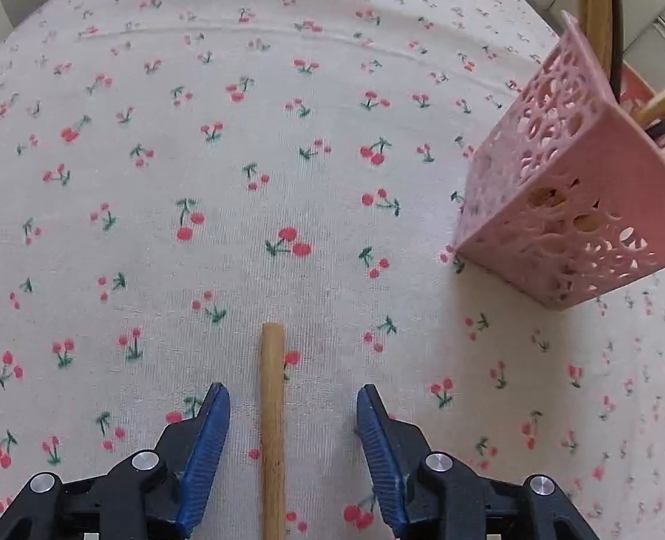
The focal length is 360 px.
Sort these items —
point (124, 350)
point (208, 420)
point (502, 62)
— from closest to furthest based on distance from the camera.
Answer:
point (208, 420)
point (124, 350)
point (502, 62)

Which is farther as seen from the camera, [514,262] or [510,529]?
[514,262]

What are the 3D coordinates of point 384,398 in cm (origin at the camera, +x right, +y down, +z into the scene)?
(2.0, 4.8, 12.7)

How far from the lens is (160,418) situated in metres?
0.107

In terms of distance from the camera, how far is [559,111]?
0.308 ft

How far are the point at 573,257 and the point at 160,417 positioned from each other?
16.8 centimetres

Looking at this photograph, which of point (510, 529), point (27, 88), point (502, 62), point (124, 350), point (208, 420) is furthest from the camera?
point (502, 62)

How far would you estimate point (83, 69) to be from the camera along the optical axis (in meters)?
0.150

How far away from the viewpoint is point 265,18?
0.606 ft

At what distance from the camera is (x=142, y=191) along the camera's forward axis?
13.3cm

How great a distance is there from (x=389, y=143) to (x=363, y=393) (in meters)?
0.117

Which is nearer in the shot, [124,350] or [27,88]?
[124,350]

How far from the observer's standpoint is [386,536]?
0.358ft

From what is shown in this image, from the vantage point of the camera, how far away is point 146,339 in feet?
0.377

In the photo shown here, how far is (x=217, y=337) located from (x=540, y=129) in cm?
13.9

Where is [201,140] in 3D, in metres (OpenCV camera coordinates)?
(-0.057, -0.060, 0.146)

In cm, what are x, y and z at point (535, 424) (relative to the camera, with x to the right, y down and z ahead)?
(9.8, 6.9, 13.8)

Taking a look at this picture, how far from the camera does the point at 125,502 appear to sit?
0.053 meters

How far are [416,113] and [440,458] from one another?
16.8 cm

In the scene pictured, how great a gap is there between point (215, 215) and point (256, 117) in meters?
0.056

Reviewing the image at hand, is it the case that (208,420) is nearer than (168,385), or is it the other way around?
(208,420)

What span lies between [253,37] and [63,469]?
0.782 ft

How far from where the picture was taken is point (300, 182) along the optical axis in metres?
0.148
